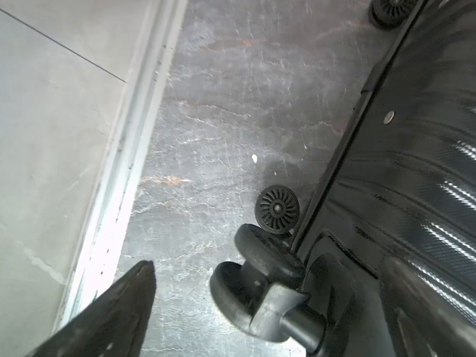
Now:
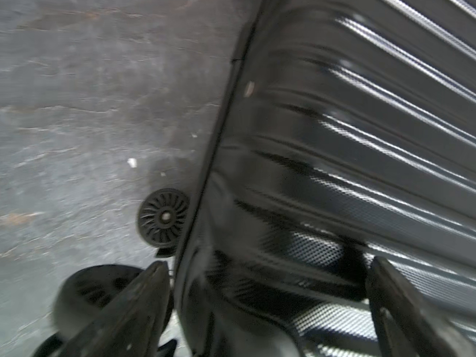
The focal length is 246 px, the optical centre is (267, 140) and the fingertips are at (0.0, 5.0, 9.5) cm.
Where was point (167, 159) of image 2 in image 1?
[280, 162]
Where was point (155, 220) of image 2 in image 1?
[270, 208]
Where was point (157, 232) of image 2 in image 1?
[270, 219]
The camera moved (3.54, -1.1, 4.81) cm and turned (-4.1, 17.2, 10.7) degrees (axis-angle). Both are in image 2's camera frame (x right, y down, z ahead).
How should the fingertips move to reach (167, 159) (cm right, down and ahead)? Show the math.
Match in image 1: (280, 162)
Lens distortion: small
With the camera's turn undone = (280, 162) rotated by (4.1, -17.2, -10.7) degrees = (208, 149)
Parallax in x = 208 - 167 = 41 px
Pixels from centre = 208 - 267 = -59 px
Depth = (focal length * move right - pixels from centre * move ahead) / parallax = (246 * 3.54 - (-59) * 4.81) / 41 = (870.84 - (-283.79)) / 41 = 1154.63 / 41 = 28.2 cm
Right of the camera = (x - centre x) * depth / focal length = (167 - 267) * 28.2 / 246 = -11.5 cm
Down from the camera = (y - centre y) * depth / focal length = (159 - 140) * 28.2 / 246 = 2.2 cm
From the fingertips = (right, down, depth) - fingertips = (-11.5, 2.2, 28.2) - (0.0, 5.0, 9.5) = (-11.5, -2.8, 18.7) cm
Between the fingers? no
